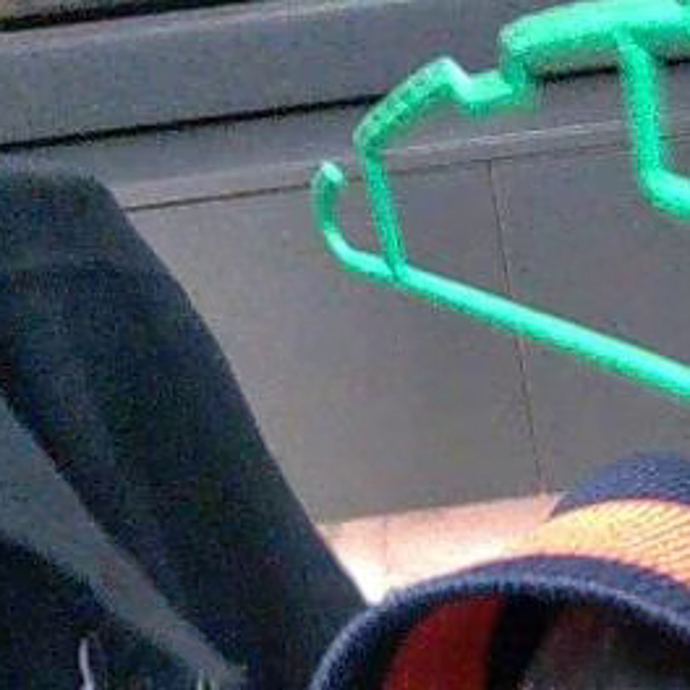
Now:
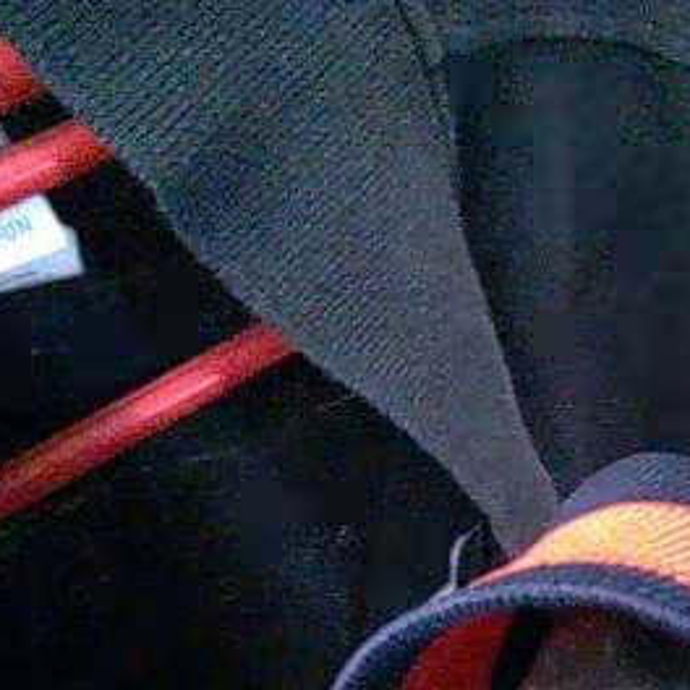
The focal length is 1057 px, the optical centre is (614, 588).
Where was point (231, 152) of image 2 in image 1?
out of view
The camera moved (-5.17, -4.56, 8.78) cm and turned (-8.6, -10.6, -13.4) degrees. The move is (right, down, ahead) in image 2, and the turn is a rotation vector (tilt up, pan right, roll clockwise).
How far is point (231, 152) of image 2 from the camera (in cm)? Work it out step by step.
In image 1: out of view, so can't triangulate
Depth by eye ≈ 13.7 cm
